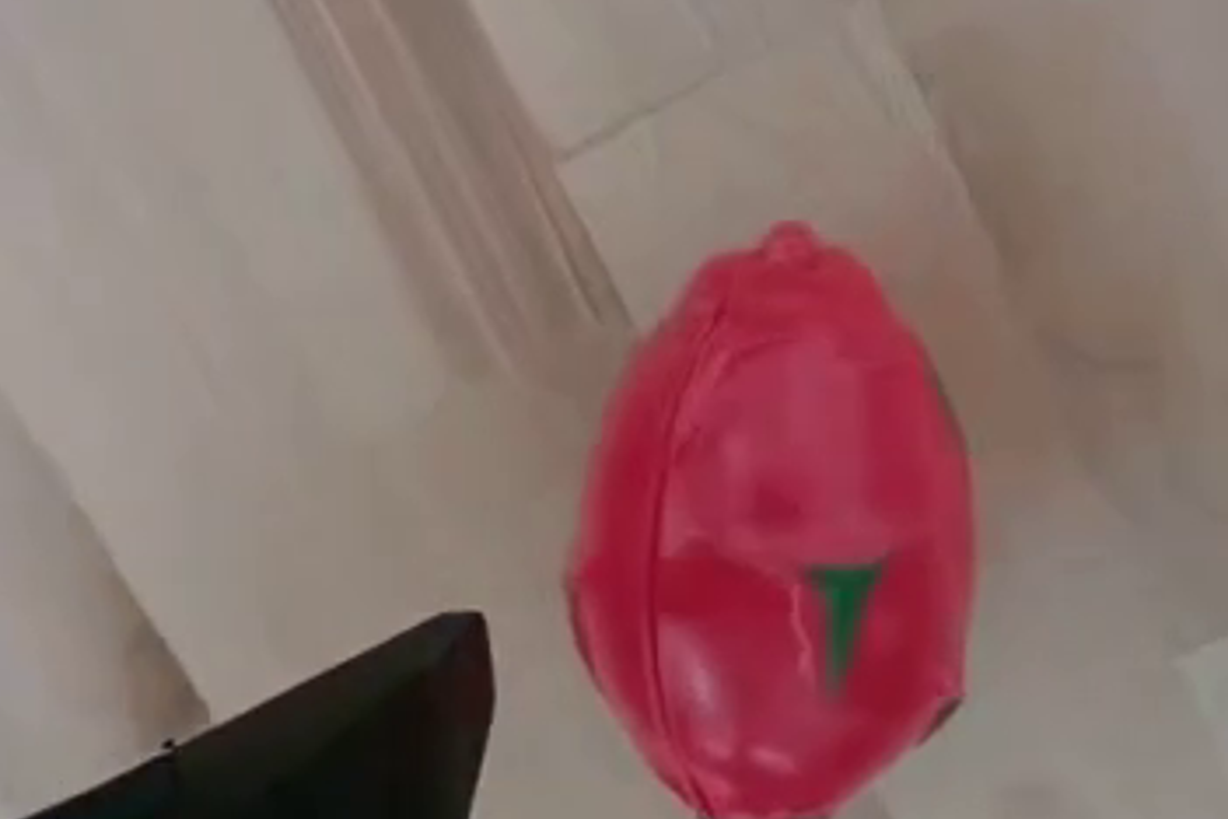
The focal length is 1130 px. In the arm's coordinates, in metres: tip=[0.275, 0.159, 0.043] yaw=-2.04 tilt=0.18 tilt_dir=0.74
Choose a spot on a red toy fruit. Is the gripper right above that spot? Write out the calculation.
Red toy fruit: pixel (771, 544)
Going straight down, the gripper lands at: (885, 635)
Error right in the picture ≈ -0.011 m
Error up in the picture ≈ 0.009 m
Picture right, in the arm's axes = (cos(yaw), sin(yaw)) = (cos(-2.04), sin(-2.04)) = (-0.452, -0.892)
Picture up, in the arm's axes = (-sin(yaw), cos(yaw)) = (0.892, -0.452)
Move = error right × picture right + error up × picture up = -0.011 × (-0.452, -0.892) + 0.009 × (0.892, -0.452) = (0.013, 0.006) m
New position = tip + move = (0.275, 0.159) + (0.013, 0.006) = (0.288, 0.165) m
Distance to move = √(0.013² + 0.006²) = 0.014 m
Lined up (within 0.02 m)? 0.014 < 0.02, so yes
